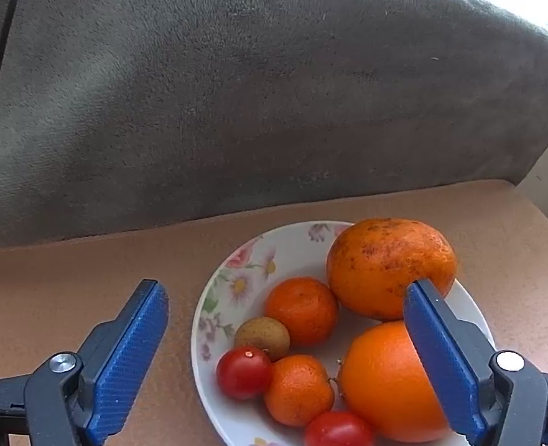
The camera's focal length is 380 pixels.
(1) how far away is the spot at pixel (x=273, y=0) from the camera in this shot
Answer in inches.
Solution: 5.9 inches
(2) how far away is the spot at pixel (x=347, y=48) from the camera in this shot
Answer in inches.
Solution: 7.3 inches
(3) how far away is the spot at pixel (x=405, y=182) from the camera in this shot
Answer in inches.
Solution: 12.3 inches
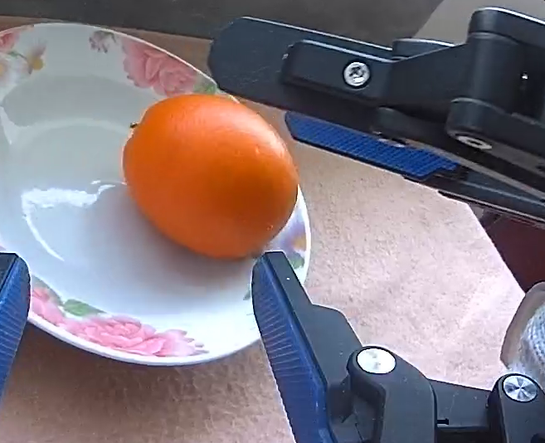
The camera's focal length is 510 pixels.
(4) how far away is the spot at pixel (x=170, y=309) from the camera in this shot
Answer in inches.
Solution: 7.6 inches
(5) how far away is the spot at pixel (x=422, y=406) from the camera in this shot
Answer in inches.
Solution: 3.0 inches
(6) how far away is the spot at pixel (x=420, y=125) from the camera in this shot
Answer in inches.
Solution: 3.6 inches
